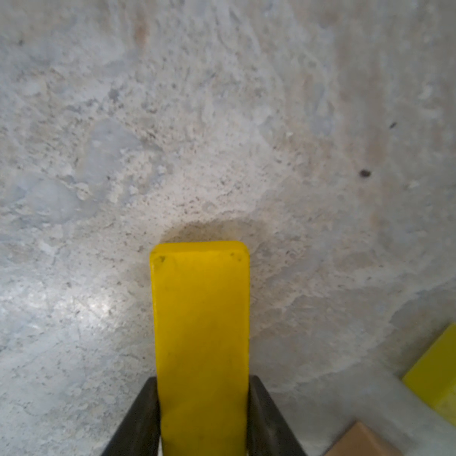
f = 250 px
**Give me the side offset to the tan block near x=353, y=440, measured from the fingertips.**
right by 0.060 metres

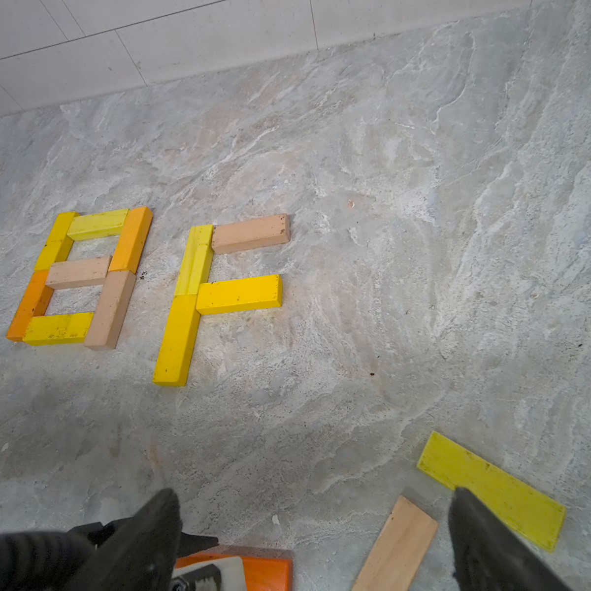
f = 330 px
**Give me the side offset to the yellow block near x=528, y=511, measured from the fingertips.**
right by 0.144 metres

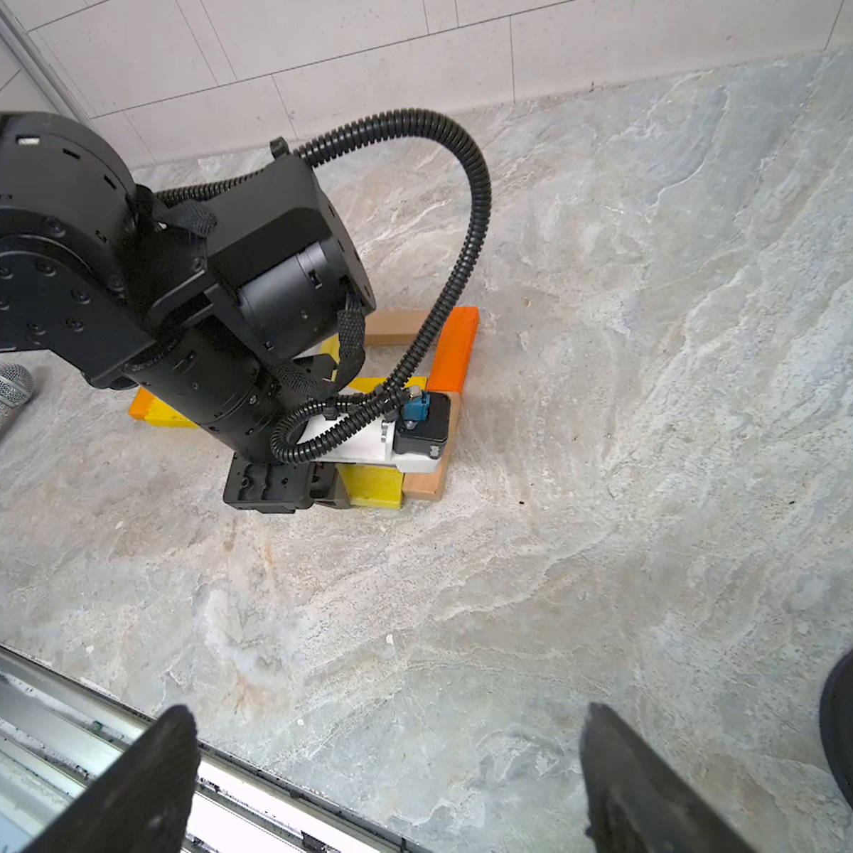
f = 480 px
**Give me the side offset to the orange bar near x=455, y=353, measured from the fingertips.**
right by 0.063 metres

